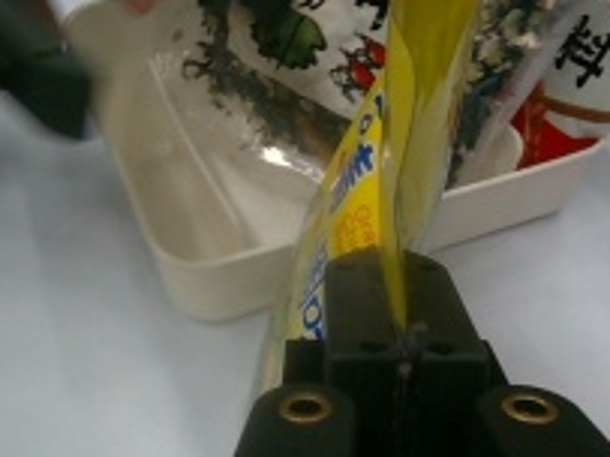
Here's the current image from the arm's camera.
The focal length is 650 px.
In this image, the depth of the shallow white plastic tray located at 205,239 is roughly 32.1cm.
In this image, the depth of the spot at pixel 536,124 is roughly 31.3cm.
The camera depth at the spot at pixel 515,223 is 33.1cm.
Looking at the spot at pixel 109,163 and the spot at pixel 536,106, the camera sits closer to the spot at pixel 536,106.
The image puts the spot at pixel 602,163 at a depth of 37.2cm.
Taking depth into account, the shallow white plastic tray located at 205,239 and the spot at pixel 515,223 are 15.6cm apart.
